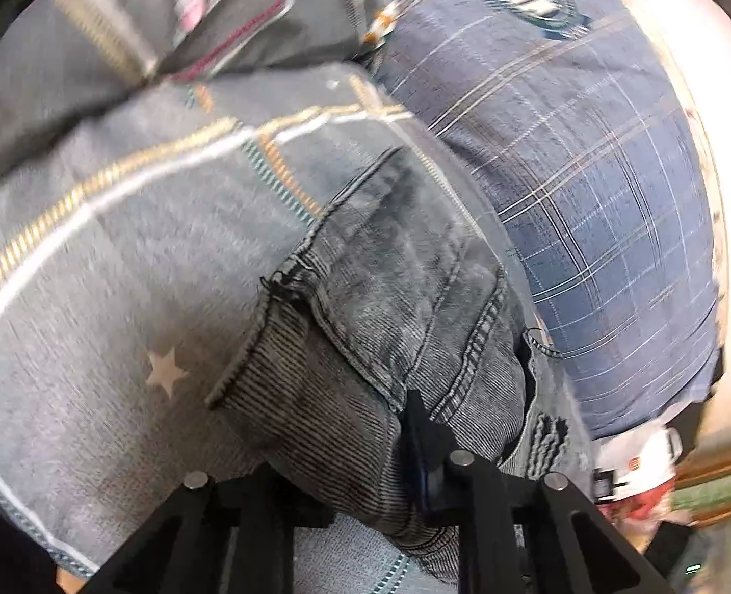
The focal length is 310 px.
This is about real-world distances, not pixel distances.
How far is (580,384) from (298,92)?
0.74 meters

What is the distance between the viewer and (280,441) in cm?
7.0

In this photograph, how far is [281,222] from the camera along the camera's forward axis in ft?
0.53

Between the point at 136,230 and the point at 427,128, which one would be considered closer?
the point at 136,230

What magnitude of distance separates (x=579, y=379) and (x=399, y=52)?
27.96 inches

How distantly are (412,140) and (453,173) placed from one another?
0.256 feet

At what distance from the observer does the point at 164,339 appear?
10.2cm

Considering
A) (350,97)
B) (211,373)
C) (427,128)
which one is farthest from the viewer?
(427,128)

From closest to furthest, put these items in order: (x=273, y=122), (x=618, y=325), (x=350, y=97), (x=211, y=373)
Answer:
1. (x=211, y=373)
2. (x=273, y=122)
3. (x=350, y=97)
4. (x=618, y=325)

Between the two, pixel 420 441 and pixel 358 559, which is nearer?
pixel 420 441

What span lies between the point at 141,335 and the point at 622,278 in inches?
24.97

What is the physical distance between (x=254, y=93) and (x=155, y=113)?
8.2cm

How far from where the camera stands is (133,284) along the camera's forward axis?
9.9 cm

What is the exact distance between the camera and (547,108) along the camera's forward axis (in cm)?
33.2

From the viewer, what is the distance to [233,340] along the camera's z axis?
122mm

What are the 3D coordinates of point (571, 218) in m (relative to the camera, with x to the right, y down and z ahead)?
(0.321, -0.128, 0.406)

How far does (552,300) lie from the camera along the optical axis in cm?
49.4

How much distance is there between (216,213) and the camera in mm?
136

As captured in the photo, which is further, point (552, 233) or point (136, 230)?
point (552, 233)

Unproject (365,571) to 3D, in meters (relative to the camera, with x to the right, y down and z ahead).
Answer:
(-0.001, 0.139, 0.115)

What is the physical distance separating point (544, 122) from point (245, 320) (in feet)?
1.49

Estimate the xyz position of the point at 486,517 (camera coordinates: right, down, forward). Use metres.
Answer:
(0.027, 0.048, 0.053)

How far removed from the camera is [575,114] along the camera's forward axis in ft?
1.06
